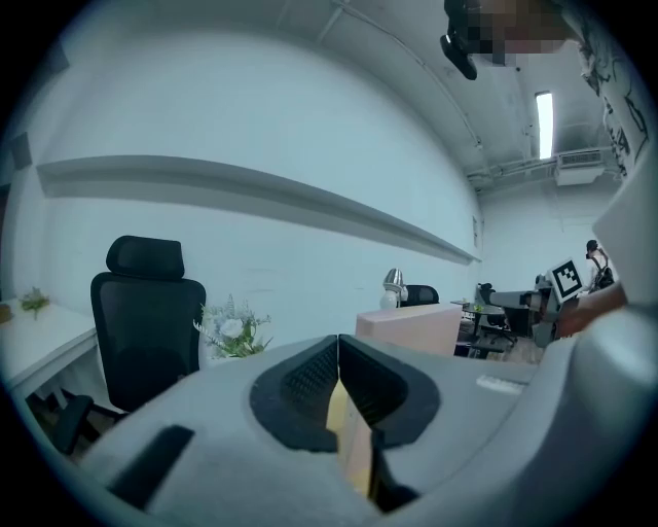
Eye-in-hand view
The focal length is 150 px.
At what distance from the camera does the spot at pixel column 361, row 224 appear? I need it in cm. 101.5 centimetres
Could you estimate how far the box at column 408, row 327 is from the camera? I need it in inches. 7.1 inches
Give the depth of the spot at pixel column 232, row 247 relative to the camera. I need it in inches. 25.2 inches
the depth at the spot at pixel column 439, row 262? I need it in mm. 1613 millimetres
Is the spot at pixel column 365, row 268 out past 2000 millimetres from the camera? nope
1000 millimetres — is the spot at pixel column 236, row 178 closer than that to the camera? yep
